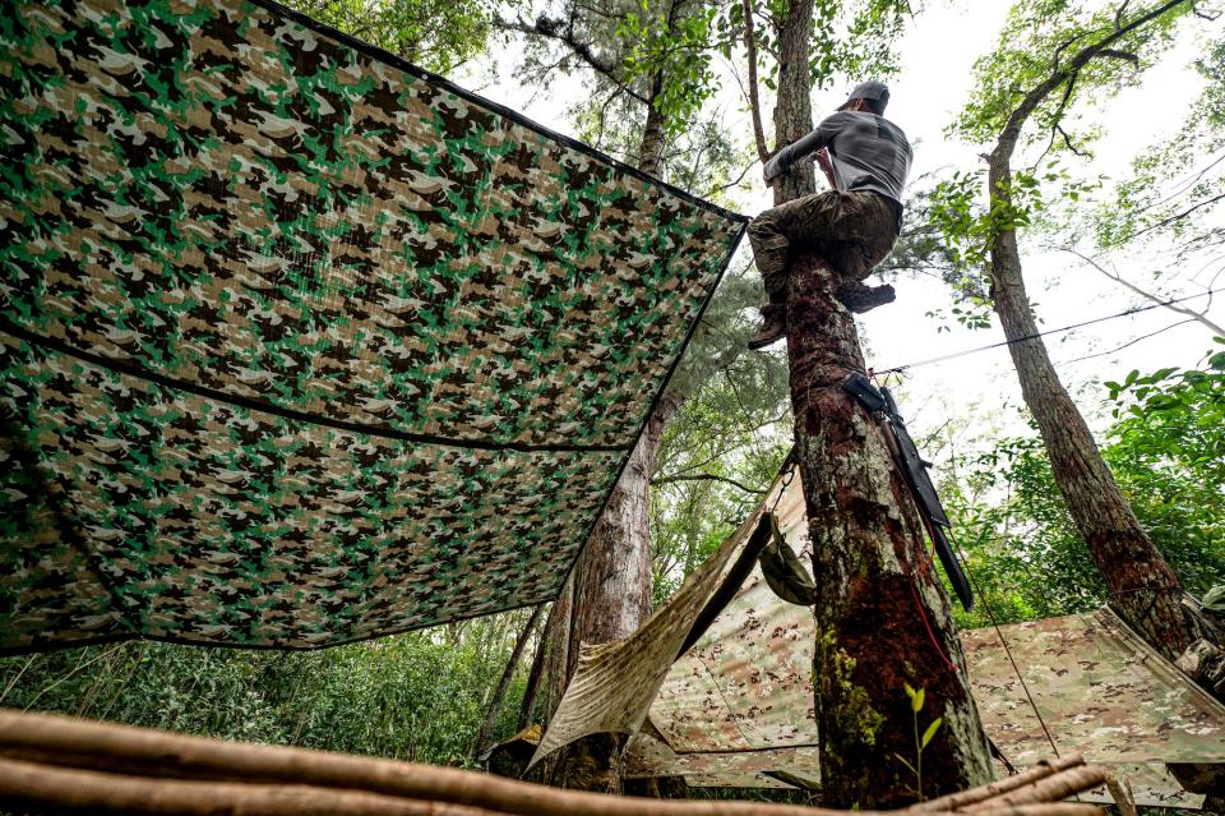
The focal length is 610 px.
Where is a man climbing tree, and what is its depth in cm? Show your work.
Pixel: (838, 210)
Endpoints: (767, 345), (887, 87)
Size in pixels = √((887 - 767)² + (345 - 87)²) = 285 px
Actual size ≈ 130.4 cm
Depth = focal length × actual size / size in pixels = 610 × 130.4 / 285 = 279.1 cm
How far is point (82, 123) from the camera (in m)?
1.734
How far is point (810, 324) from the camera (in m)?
2.518
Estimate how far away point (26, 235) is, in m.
1.835
